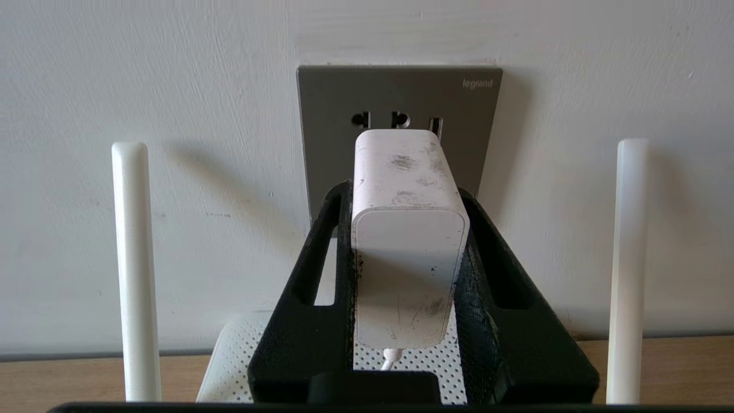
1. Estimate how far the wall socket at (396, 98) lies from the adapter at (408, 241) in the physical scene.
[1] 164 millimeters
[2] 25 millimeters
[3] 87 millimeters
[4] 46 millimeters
3
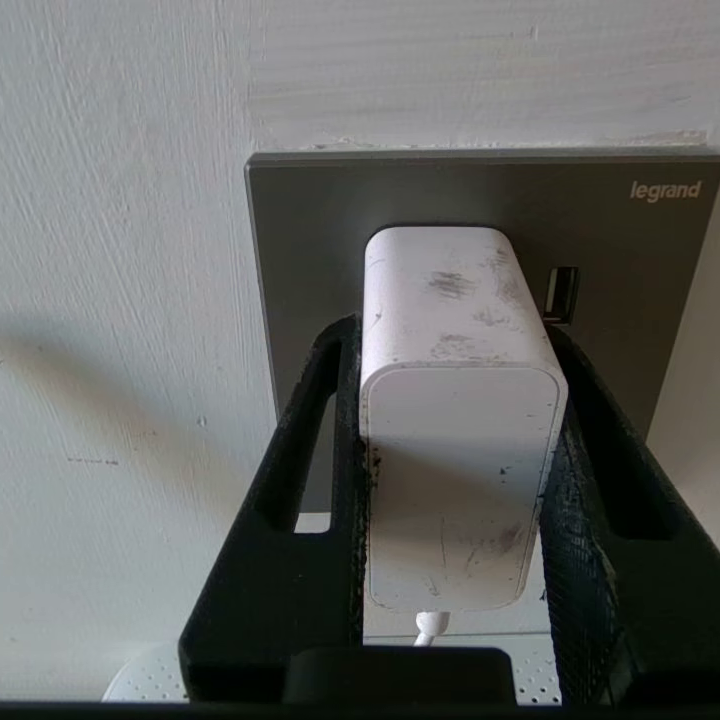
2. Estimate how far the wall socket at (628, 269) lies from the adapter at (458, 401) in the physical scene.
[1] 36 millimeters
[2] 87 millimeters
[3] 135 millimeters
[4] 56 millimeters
4
